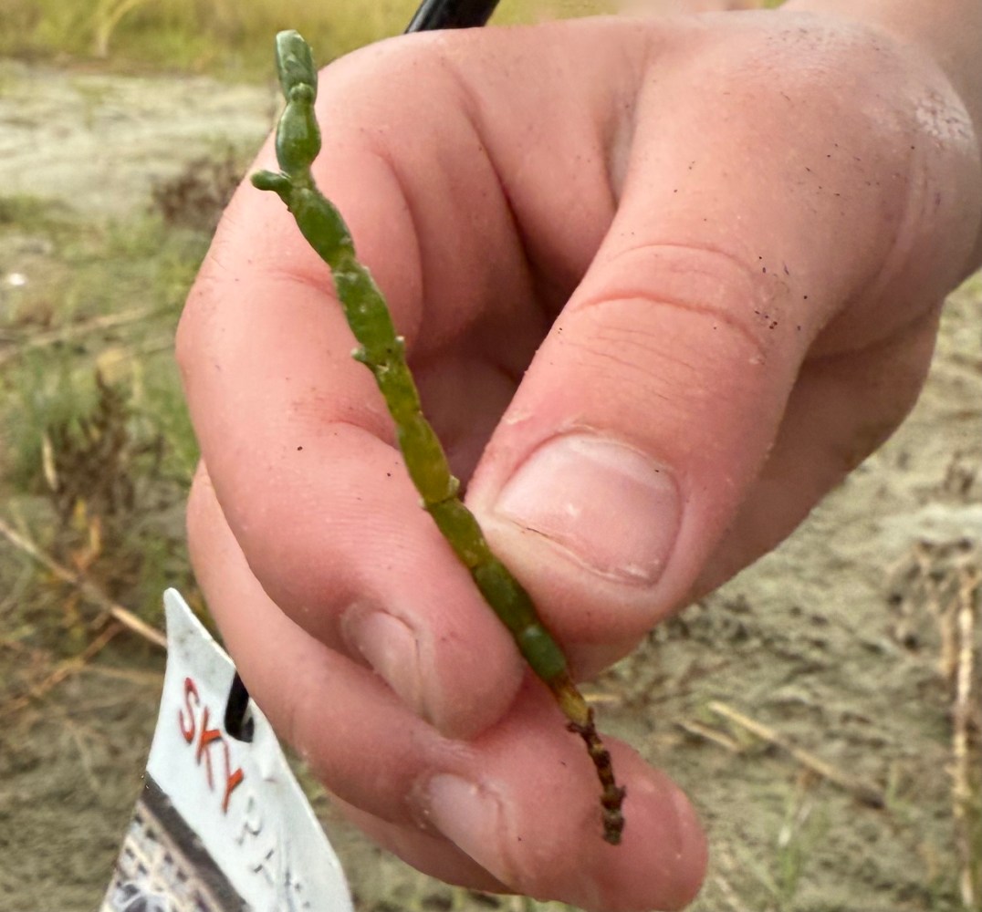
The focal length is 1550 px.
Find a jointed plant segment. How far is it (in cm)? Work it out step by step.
Location: (405, 402)
Endpoints: (276, 43), (618, 838)
Size in pixels = sqrt((618 - 276)**2 + (838 - 43)**2) = 865 px
Real size ~ 7.4 cm
Depth = focal length * real size / size in pixels = 1550 * 7.4 / 865 = 13.3 cm
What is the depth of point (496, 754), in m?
0.153
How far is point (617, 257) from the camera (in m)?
0.161
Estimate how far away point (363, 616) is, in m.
0.150
